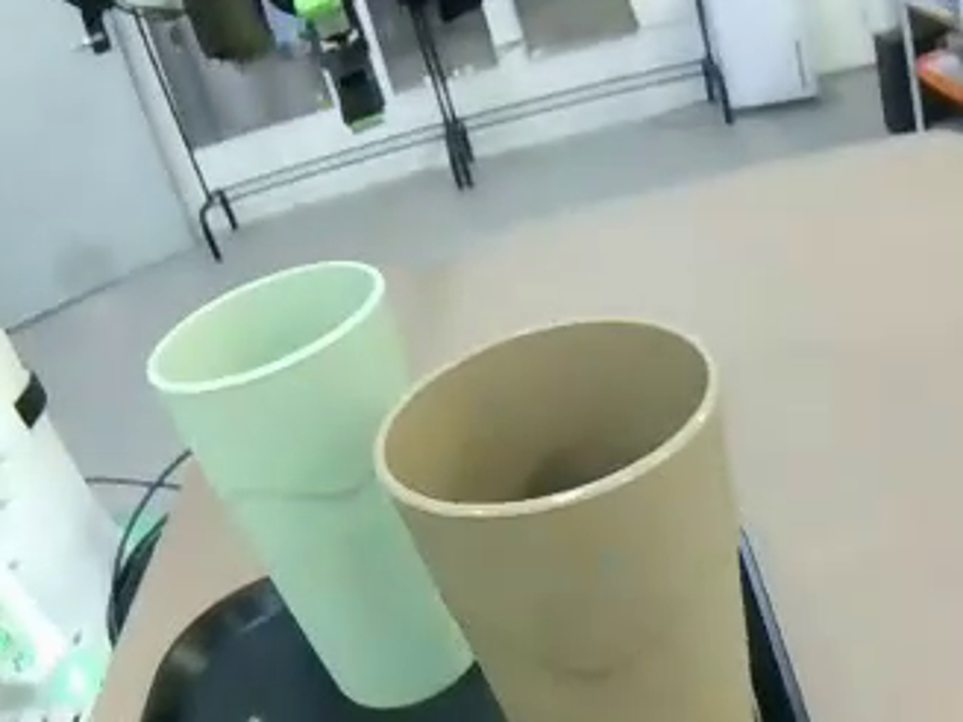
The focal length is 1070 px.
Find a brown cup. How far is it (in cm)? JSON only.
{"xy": [594, 664], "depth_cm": 25.0}
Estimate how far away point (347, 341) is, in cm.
32.6
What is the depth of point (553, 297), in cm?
69.1
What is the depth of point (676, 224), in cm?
74.4
